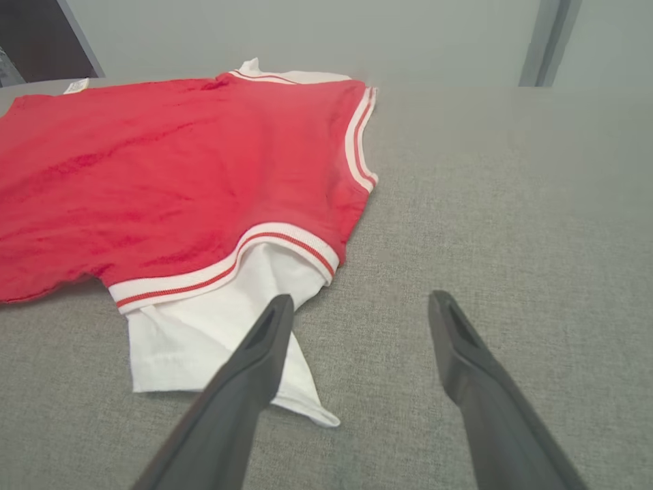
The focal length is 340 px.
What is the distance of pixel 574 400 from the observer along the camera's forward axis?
152 millimetres

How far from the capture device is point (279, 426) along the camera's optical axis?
16.5cm

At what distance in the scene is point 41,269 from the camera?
23.5 centimetres

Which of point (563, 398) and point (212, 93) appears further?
point (212, 93)

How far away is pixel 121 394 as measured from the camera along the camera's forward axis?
0.186 metres

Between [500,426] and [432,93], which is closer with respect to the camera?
[500,426]

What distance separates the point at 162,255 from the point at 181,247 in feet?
0.041

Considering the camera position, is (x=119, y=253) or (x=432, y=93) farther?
(x=432, y=93)

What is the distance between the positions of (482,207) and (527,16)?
1.867 feet

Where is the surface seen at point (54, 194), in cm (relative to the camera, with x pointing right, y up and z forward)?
(-22.0, 4.0, 29.2)

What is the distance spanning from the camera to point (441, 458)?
14.7cm

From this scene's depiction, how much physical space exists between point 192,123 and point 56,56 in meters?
1.761

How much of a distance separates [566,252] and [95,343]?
29.8 centimetres

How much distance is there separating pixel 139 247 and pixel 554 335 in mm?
262

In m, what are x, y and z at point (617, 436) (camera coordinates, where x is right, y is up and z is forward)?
(0.139, -0.091, 0.139)

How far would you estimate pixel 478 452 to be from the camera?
64mm

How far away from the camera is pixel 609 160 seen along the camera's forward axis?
0.884 ft

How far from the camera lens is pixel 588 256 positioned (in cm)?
20.2

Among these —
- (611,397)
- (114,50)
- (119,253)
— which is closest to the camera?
(611,397)

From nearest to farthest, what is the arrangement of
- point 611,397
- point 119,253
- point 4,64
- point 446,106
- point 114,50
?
point 611,397
point 119,253
point 446,106
point 114,50
point 4,64

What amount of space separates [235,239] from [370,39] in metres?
0.633

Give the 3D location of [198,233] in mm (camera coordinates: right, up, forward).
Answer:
(-85, 7, 235)

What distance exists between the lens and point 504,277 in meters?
0.198
